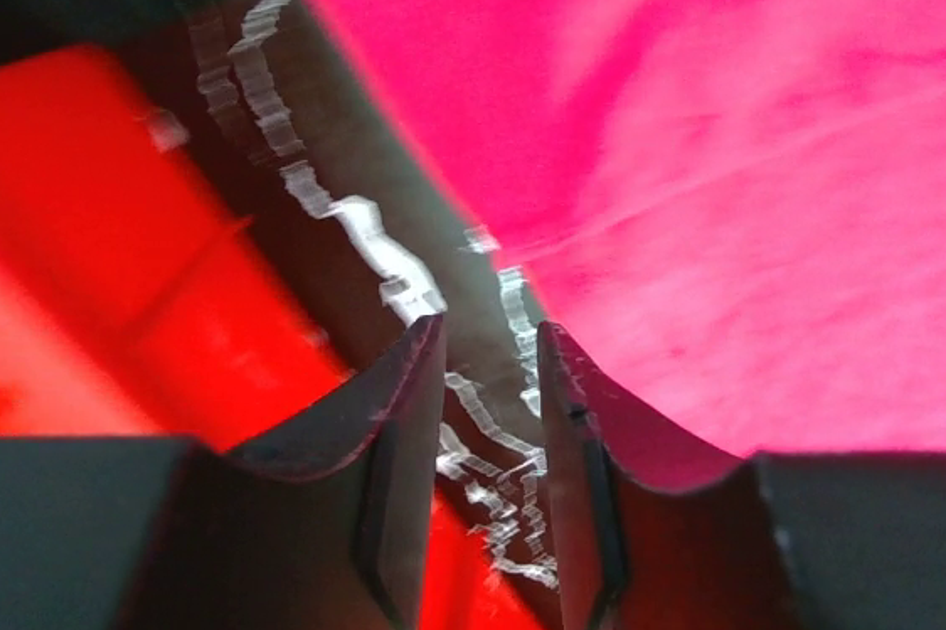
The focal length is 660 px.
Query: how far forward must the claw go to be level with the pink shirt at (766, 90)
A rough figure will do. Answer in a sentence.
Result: The forward offset of the pink shirt at (766, 90) from the gripper's fingertips along the tool axis is 5 centimeters.
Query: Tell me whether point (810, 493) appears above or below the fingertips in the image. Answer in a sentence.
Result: In the image, point (810, 493) is below the fingertips.
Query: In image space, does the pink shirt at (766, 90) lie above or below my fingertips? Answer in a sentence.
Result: In the image, the pink shirt at (766, 90) is above the fingertips.
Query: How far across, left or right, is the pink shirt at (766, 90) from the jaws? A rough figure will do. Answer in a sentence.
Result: Seen from the wrist camera, the pink shirt at (766, 90) is offset from the fingertips by 6 centimeters right.
